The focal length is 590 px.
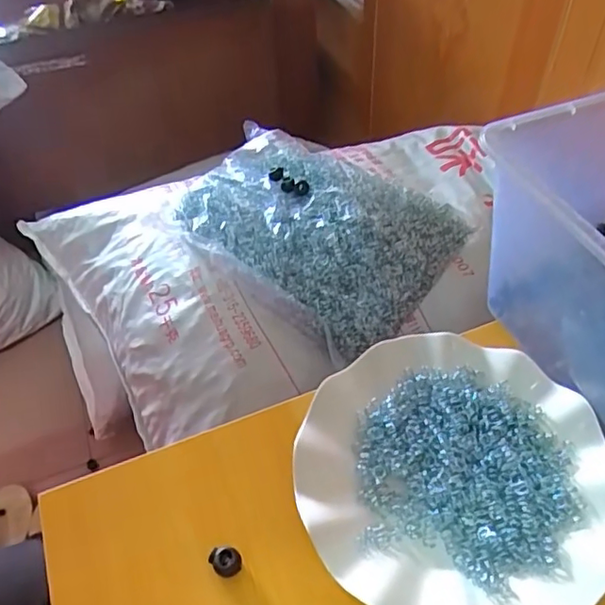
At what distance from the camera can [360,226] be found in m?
0.541

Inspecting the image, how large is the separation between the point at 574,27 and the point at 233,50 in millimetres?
648

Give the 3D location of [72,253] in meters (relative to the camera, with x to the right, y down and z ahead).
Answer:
(-0.263, -0.055, 0.668)

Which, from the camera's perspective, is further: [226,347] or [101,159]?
[101,159]

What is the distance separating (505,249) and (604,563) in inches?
7.98

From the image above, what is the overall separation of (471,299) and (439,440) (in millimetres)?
280

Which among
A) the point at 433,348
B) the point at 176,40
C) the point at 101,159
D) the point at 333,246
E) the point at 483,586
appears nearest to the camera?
the point at 483,586

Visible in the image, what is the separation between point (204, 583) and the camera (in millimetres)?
328

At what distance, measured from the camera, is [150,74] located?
1.072 metres

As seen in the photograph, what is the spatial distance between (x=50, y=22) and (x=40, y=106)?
0.199 m

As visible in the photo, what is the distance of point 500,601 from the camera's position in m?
0.302

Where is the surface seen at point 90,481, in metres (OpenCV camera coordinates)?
(-0.134, 0.114, 0.372)

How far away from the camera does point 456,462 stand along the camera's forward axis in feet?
1.148

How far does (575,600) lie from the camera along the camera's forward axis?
29.5 cm

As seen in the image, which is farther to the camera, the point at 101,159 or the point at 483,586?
the point at 101,159

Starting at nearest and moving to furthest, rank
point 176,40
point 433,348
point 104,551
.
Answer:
point 104,551 → point 433,348 → point 176,40

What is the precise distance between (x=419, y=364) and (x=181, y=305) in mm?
255

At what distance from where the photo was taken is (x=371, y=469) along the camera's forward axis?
35.4cm

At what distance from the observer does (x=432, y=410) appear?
0.373 meters

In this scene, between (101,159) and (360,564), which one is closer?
(360,564)

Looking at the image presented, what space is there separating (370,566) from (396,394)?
10.8 centimetres

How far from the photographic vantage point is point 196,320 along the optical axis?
0.547m

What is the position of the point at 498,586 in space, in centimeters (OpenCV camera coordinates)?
(10.3, 14.9, 30.7)
